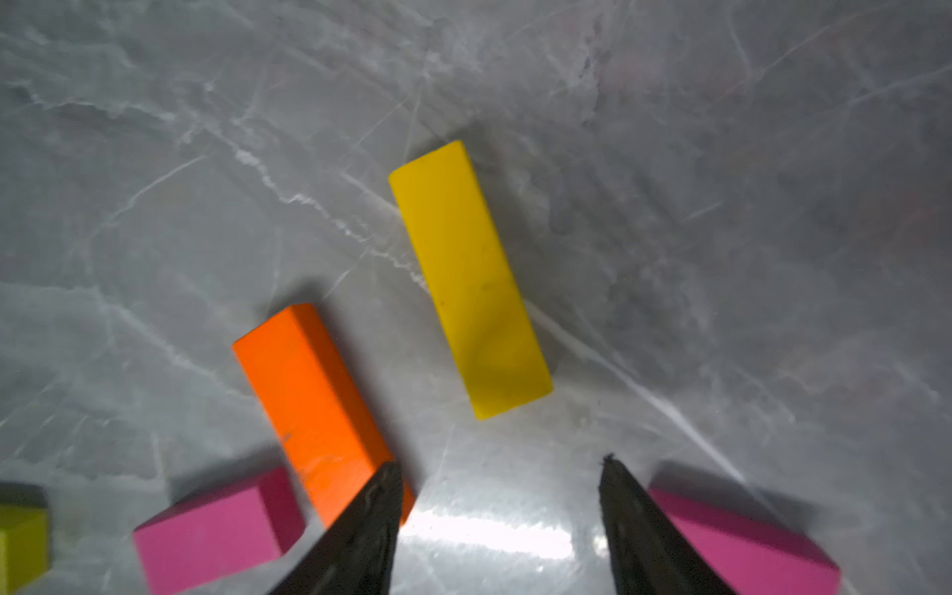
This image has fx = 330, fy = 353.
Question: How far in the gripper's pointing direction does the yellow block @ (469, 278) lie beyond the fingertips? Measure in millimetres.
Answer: 48 mm or so.

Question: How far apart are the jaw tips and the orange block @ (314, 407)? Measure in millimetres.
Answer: 77 mm from the fingertips.

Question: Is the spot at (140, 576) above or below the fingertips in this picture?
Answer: The spot at (140, 576) appears below the fingertips in the picture.

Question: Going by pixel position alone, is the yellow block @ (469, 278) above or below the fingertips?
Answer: In the photo, the yellow block @ (469, 278) is above the fingertips.

